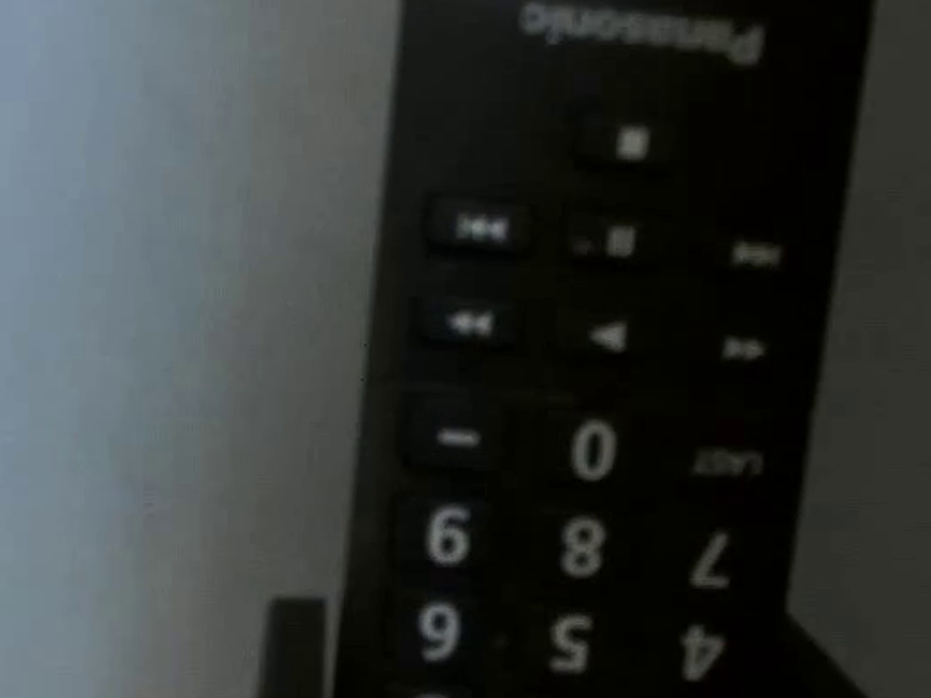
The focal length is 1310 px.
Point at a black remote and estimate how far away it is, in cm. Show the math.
Location: (632, 33)
Edges: (365, 392), (803, 454)
Size in the image = √((803 − 365)² + (454 − 392)²) = 442 px
Physical size ≈ 4.6 cm
Distance from the camera = focal length × physical size ÷ size in the image = 1310 × 4.6 ÷ 442 = 13.6 cm
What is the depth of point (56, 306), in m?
0.24
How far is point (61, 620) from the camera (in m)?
0.25
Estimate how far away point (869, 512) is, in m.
0.23
